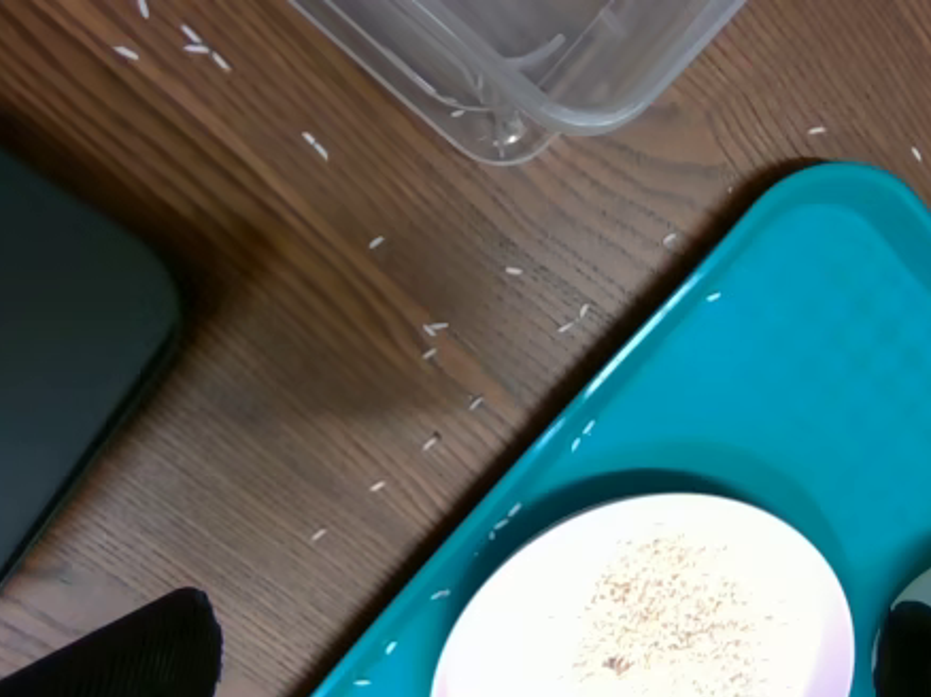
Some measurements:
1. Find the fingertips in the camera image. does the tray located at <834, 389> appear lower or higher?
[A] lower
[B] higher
B
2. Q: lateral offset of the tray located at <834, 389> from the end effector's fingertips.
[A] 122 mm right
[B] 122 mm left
A
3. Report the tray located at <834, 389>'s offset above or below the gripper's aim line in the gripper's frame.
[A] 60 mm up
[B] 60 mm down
B
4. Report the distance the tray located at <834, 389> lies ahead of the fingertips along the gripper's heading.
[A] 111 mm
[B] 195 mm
B
